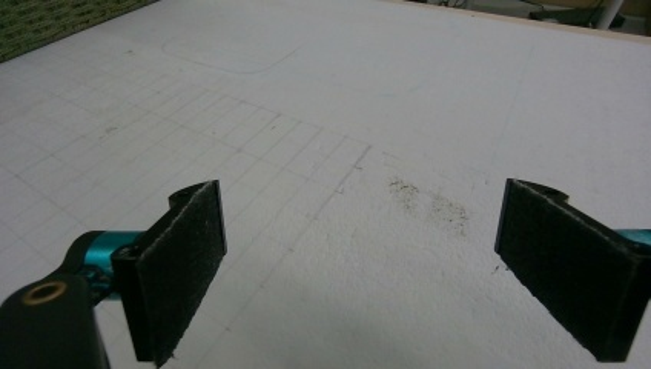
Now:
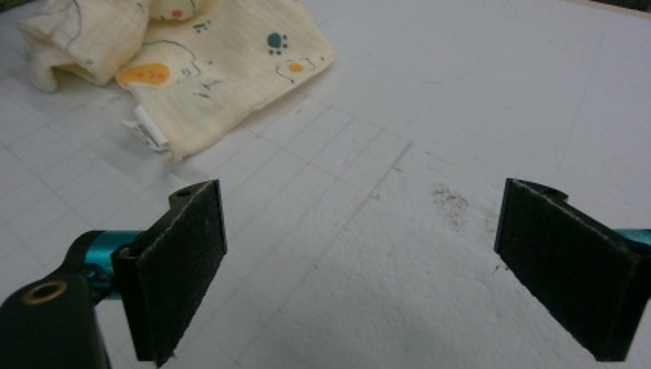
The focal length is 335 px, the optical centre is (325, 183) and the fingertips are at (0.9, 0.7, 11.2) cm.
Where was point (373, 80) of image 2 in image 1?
[337, 98]
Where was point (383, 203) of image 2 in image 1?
[346, 196]
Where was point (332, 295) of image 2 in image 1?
[306, 272]
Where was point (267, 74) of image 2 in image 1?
[243, 99]
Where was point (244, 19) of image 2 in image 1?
[218, 53]
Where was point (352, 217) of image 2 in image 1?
[321, 208]
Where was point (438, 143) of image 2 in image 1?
[393, 144]
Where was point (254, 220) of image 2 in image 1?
[238, 217]
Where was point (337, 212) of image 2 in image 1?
[307, 206]
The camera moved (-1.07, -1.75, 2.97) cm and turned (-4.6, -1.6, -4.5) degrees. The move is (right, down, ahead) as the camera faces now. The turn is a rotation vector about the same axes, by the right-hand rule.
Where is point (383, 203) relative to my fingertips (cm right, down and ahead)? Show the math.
Match in image 1: (346, 196)
Lens distortion: small
Without the rotation = (346, 196) rotated by (4.6, 1.6, 4.5) degrees = (355, 171)
Parallax in y = 171 - 203 = -32 px
Pixels from centre = 171 - 183 = -12 px
Depth = (focal length * move down - pixels from centre * move ahead) / parallax = (335 * (-1.75) - (-12) * 2.97) / (-32) = (-586.25 - (-35.64)) / (-32) = -550.61 / (-32) = 17.2 cm
Right of the camera = (x - centre x) * depth / focal length = (383 - 325) * 17.2 / 335 = 3.0 cm
Down from the camera = (y - centre y) * depth / focal length = (203 - 183) * 17.2 / 335 = 1.0 cm
From the fingertips = (right, down, depth) - fingertips = (3.0, 1.0, 17.2) - (0.9, 0.7, 11.2) = (2.1, 0.3, 6.0) cm
Between the fingers? no
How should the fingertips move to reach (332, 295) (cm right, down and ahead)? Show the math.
Match in image 1: (306, 272)
Lens distortion: small
Without the rotation = (306, 272) rotated by (4.6, 1.6, 4.5) degrees = (310, 242)
Parallax in y = 242 - 295 = -53 px
Pixels from centre = 242 - 183 = 59 px
Depth = (focal length * move down - pixels from centre * move ahead) / parallax = (335 * (-1.75) - 59 * 2.97) / (-53) = (-586.25 - 175.23) / (-53) = -761.48 / (-53) = 14.4 cm
Right of the camera = (x - centre x) * depth / focal length = (332 - 325) * 14.4 / 335 = 0.3 cm
Down from the camera = (y - centre y) * depth / focal length = (295 - 183) * 14.4 / 335 = 4.8 cm
From the fingertips = (right, down, depth) - fingertips = (0.3, 4.8, 14.4) - (0.9, 0.7, 11.2) = (-0.6, 4.1, 3.2) cm
Between the fingers? no
